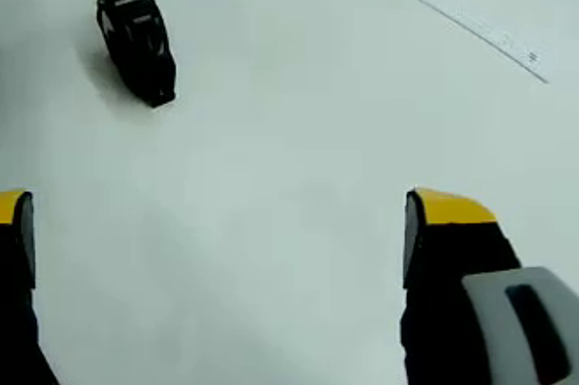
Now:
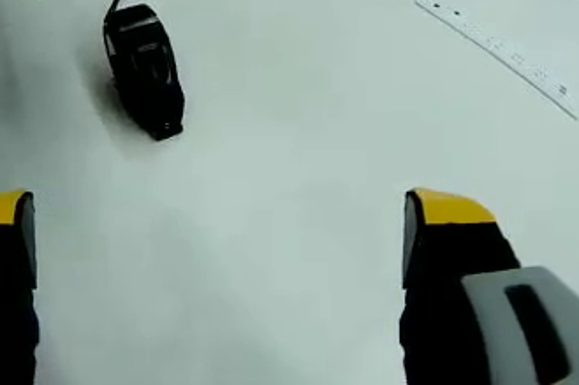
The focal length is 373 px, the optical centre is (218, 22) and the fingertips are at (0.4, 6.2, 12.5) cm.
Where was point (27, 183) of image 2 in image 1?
[26, 181]
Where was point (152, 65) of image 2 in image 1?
[147, 36]
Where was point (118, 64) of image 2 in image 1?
[114, 39]
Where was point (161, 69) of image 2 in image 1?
[154, 40]
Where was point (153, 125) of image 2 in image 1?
[148, 93]
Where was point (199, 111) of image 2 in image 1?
[189, 96]
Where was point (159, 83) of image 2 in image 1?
[153, 54]
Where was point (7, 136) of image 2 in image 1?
[11, 117]
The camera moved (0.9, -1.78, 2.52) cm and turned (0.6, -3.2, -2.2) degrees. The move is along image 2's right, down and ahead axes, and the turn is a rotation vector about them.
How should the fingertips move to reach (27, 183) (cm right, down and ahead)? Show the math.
Match in image 1: (26, 181)
Lens distortion: too large to triangulate
Depth by eye ~ 24.6 cm
Right of the camera ~ -15.1 cm
Down from the camera ~ 12.7 cm
From the fingertips = (right, down, depth) - fingertips = (-15.1, 12.7, 24.6) - (0.4, 6.2, 12.5) = (-15.5, 6.5, 12.1) cm
Would the fingertips close on that exact spot? no
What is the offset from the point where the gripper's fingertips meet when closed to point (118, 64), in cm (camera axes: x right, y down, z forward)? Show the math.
Match in image 1: (114, 39)
Lens distortion: small
Corrected for the turn = (114, 39) rotated by (-0.6, 3.2, 2.2) degrees = (135, 39)
Parallax in y = 39 - 64 = -25 px
Pixels from centre = 39 - 22 = 17 px
Depth = (focal length * move down - pixels from centre * move ahead) / parallax = (373 * (-1.78) - 17 * 2.52) / (-25) = (-663.94 - 42.84) / (-25) = -706.78 / (-25) = 28.3 cm
Right of the camera ~ -7.8 cm
Down from the camera ~ 3.3 cm
From the fingertips = (right, down, depth) - fingertips = (-7.8, 3.3, 28.3) - (0.4, 6.2, 12.5) = (-8.2, -2.9, 15.8) cm
Would the fingertips close on that exact spot? no
